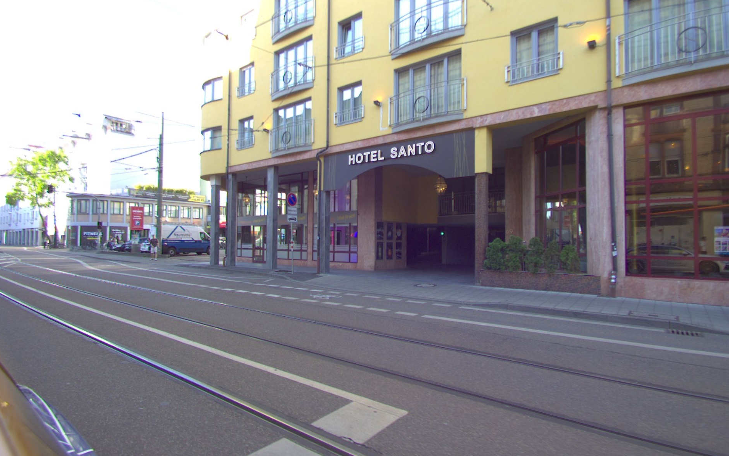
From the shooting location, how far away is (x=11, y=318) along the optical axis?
288 inches

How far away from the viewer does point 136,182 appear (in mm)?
54604

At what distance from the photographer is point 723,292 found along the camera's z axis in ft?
28.7

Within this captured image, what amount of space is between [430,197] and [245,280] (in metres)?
10.5

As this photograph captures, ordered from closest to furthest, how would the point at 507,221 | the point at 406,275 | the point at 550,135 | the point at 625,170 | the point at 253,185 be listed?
the point at 625,170 < the point at 550,135 < the point at 406,275 < the point at 507,221 < the point at 253,185

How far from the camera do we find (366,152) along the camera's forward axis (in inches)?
591

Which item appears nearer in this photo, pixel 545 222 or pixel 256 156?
pixel 545 222

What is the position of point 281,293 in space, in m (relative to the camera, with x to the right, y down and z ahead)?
(-2.57, 1.96, 11.86)

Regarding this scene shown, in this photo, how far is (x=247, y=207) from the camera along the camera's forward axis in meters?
22.6

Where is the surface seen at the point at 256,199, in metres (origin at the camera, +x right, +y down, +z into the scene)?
(-7.41, -1.93, 26.29)

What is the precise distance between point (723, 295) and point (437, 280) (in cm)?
786

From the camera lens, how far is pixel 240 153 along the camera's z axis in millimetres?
20037

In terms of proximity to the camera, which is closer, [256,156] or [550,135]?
[550,135]

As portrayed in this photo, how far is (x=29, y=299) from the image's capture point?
387 inches

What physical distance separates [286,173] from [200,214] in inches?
1614

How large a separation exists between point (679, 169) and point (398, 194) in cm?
1258

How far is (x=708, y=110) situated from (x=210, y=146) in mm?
21050

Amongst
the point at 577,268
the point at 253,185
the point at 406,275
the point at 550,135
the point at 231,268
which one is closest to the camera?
the point at 577,268

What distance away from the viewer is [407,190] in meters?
20.7

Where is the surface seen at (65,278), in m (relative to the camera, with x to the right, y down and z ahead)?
(-12.53, 2.05, 15.94)

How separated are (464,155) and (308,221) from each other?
35.0ft

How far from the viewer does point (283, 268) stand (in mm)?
21189

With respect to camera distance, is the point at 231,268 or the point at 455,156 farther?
the point at 231,268
